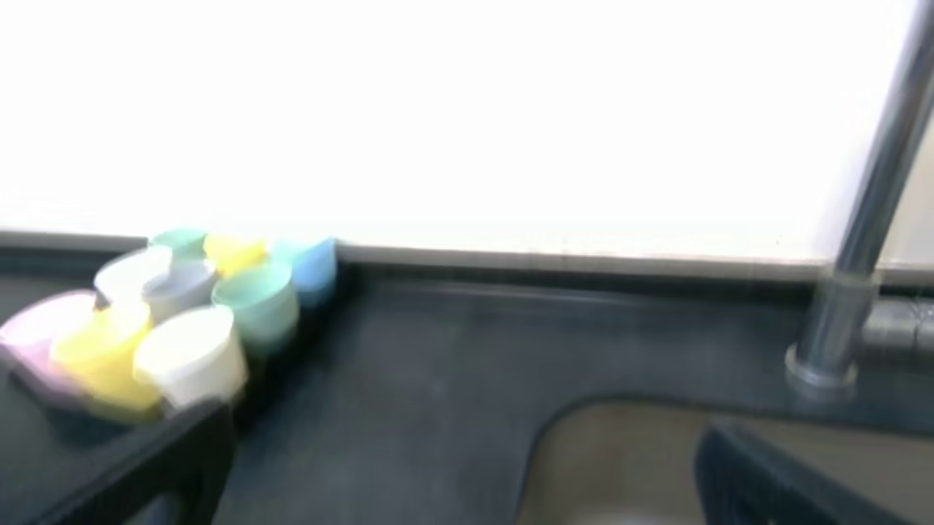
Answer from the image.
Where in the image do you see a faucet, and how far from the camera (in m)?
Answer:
(861, 219), 0.329 metres
